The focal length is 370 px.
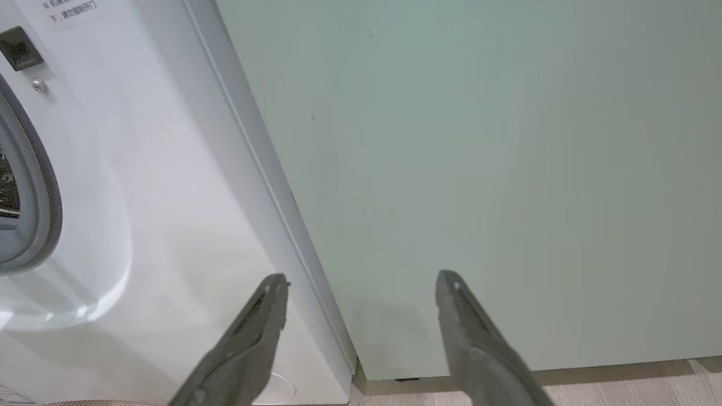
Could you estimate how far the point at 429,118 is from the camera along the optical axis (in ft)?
0.73

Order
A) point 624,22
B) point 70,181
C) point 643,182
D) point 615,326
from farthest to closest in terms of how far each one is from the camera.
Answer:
point 615,326, point 70,181, point 643,182, point 624,22

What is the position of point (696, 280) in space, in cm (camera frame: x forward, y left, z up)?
(30.0, -28.5, -6.5)

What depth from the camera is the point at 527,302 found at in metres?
0.32

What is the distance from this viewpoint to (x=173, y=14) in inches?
7.91

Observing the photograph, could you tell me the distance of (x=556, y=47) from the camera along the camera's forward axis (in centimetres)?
19.7

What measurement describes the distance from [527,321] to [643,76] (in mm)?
230

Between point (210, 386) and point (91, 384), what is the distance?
0.58 metres

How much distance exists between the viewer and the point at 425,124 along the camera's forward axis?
22.7 cm

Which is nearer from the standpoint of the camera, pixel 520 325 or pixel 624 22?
pixel 624 22

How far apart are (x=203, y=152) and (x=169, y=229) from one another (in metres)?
0.08

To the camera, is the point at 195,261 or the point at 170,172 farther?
the point at 195,261

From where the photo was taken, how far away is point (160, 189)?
25.7 centimetres

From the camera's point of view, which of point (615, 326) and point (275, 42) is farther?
point (615, 326)

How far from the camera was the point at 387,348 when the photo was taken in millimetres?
380

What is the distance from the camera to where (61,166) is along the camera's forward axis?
27.5 cm

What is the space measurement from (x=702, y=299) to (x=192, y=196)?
0.44 meters

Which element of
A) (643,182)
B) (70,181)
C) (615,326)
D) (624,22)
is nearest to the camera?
(624,22)

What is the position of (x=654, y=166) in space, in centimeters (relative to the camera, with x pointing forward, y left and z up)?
(23.7, -19.1, 2.4)

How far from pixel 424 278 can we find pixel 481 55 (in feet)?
0.59

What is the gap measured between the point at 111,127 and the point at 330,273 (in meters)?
0.19

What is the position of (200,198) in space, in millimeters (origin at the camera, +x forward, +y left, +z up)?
(261, 115, 3)

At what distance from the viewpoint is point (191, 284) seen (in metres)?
0.32
